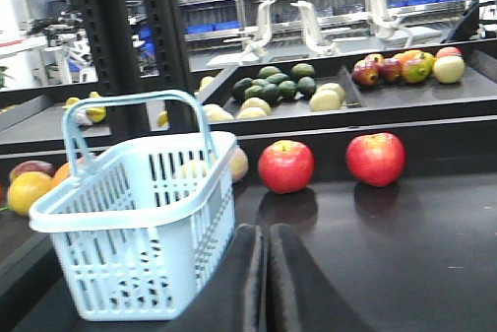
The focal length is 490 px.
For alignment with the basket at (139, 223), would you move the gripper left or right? left
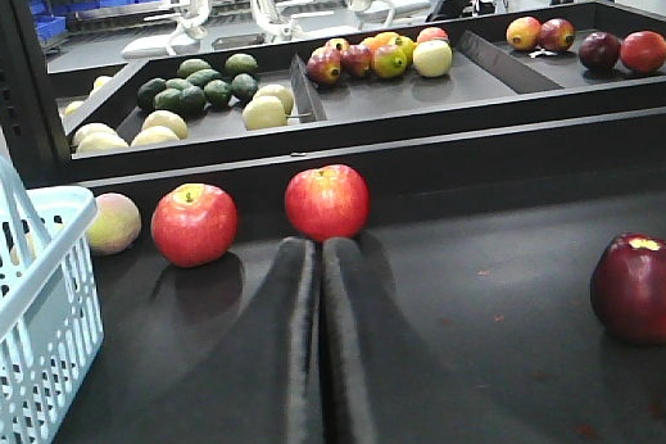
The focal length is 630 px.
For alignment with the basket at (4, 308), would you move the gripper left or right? left
